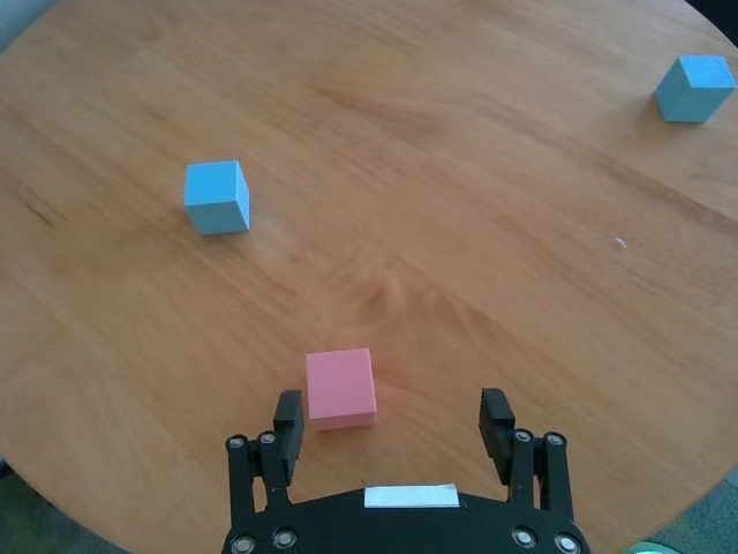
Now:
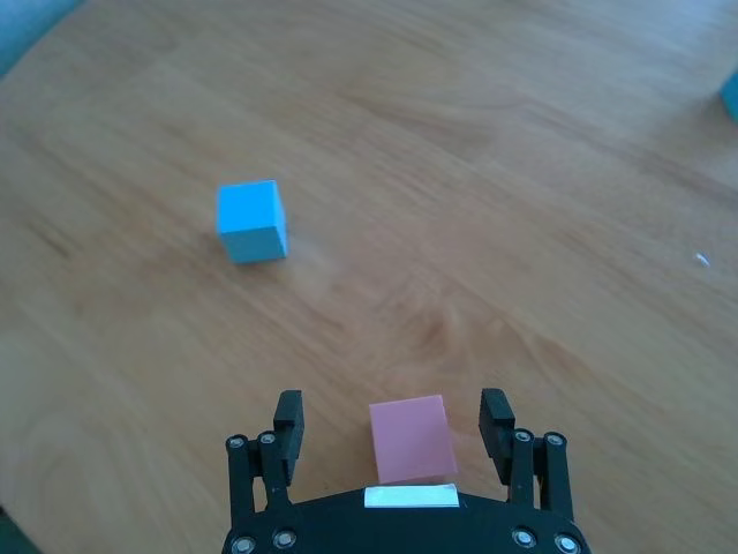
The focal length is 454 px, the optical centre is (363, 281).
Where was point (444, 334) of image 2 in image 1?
[384, 301]
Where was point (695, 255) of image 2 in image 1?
[615, 239]
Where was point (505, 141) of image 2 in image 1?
[456, 132]
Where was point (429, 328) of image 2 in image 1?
[371, 296]
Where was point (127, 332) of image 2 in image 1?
[102, 293]
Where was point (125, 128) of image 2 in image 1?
[108, 111]
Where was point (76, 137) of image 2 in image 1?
[63, 118]
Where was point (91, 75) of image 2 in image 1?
[79, 60]
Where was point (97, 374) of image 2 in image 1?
[74, 328]
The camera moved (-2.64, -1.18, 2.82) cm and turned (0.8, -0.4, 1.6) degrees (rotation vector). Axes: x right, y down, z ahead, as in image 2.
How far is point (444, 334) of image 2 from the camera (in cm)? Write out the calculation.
In image 1: (384, 301)
Lens distortion: small
Without the rotation = (384, 301) rotated by (-0.8, 0.4, -1.6) degrees = (388, 307)
Disparity in x = 388 - 444 = -56 px
Pixels from centre = 388 - 363 = 25 px
Depth = (focal length * move right - pixels from centre * move ahead) / disparity = (454 * (-2.64) - 25 * 2.82) / (-56) = (-1198.56 - 70.5) / (-56) = -1269.06 / (-56) = 22.7 cm
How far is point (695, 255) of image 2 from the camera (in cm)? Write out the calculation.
In image 1: (615, 239)
Lens distortion: small
Without the rotation = (615, 239) rotated by (-0.8, 0.4, -1.6) degrees = (618, 238)
Disparity in x = 618 - 695 = -77 px
Pixels from centre = 618 - 363 = 255 px
Depth = (focal length * move right - pixels from centre * move ahead) / disparity = (454 * (-2.64) - 255 * 2.82) / (-77) = (-1198.56 - 719.1) / (-77) = -1917.66 / (-77) = 24.9 cm
